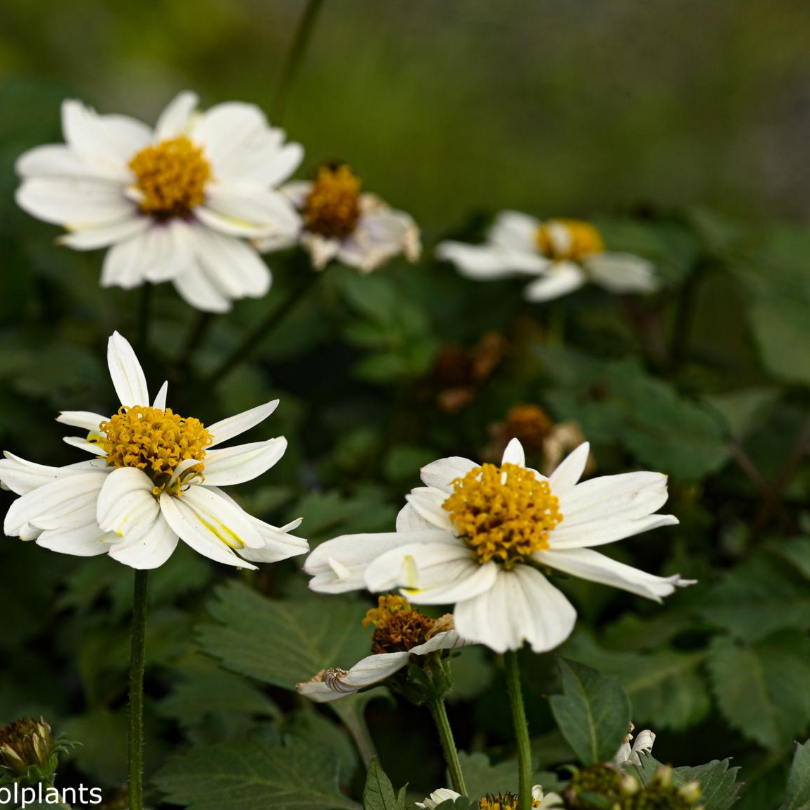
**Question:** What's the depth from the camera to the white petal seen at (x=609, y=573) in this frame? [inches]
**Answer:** Approx. 7.4 in.

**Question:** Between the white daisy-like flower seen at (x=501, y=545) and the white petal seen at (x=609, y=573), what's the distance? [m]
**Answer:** Approx. 0.012 m.

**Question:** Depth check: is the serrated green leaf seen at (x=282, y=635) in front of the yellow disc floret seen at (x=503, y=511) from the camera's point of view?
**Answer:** Nope.

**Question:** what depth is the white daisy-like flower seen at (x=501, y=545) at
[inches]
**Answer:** Approx. 7.7 in.

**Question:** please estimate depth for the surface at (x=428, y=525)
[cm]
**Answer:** Approx. 20.4 cm.

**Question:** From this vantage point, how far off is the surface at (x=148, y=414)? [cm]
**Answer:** Approx. 20.8 cm.

